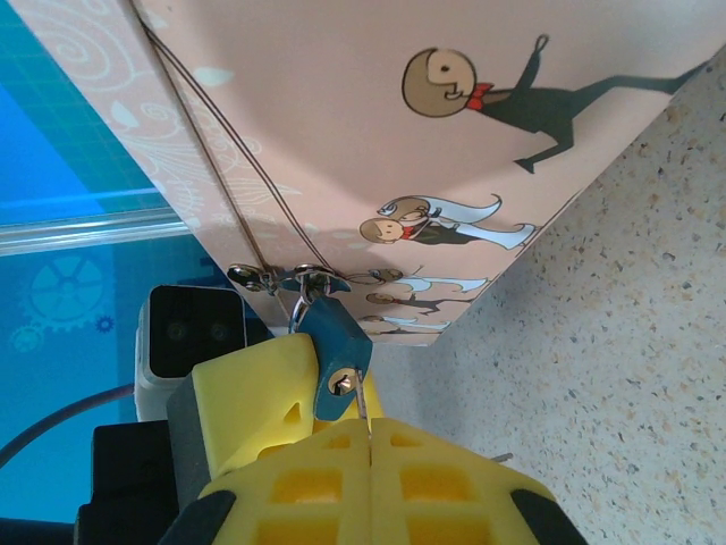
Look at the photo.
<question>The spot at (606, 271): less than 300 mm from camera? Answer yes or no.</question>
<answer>yes</answer>
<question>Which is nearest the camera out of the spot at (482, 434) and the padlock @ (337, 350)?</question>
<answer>the padlock @ (337, 350)</answer>
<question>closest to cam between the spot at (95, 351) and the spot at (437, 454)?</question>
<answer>the spot at (437, 454)</answer>
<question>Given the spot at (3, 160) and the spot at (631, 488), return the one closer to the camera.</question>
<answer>the spot at (631, 488)</answer>
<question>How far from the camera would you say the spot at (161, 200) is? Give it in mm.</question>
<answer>around 793 mm</answer>
